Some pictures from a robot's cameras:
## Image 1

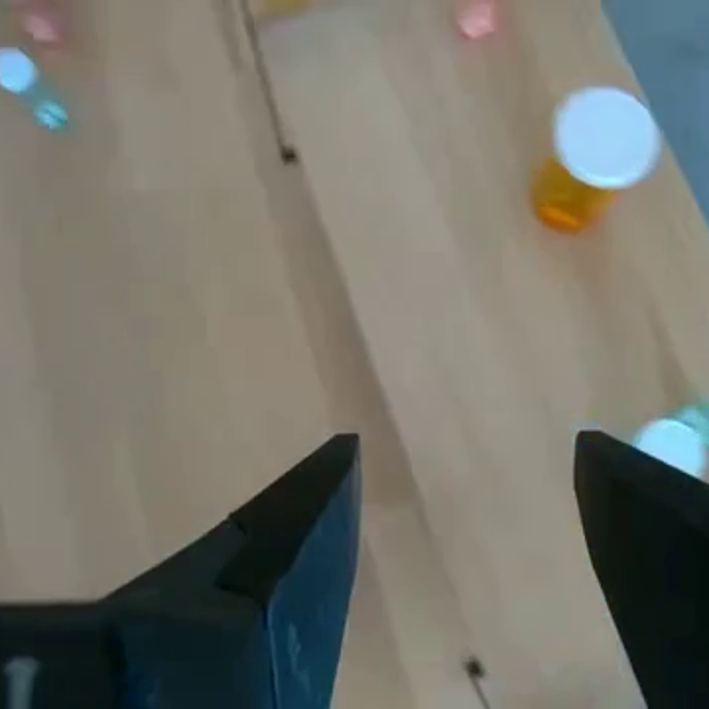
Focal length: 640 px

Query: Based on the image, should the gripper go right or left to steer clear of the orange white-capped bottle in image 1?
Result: left
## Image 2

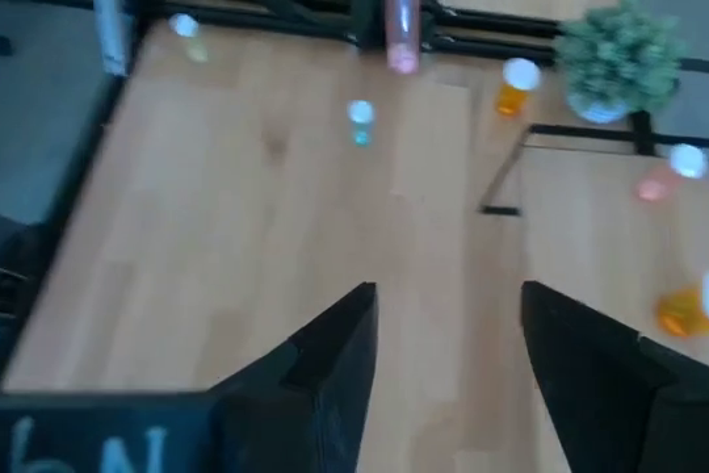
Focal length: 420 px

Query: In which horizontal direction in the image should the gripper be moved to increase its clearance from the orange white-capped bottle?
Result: left
